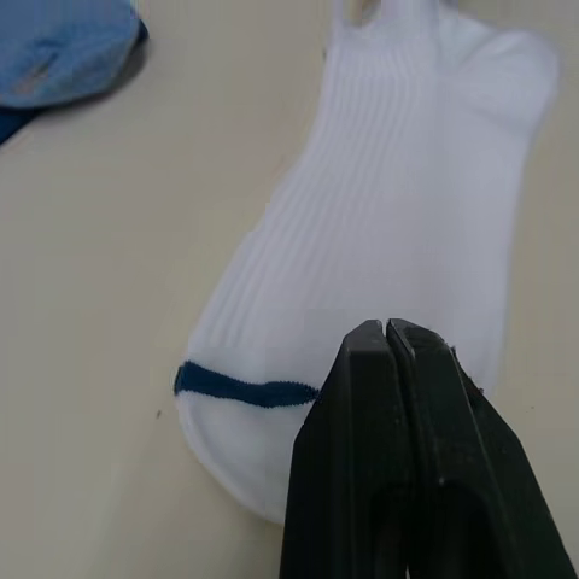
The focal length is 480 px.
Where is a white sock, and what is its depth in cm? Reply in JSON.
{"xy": [389, 222], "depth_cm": 16.0}
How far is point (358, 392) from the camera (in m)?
0.07
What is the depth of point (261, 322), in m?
0.14
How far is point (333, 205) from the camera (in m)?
0.17
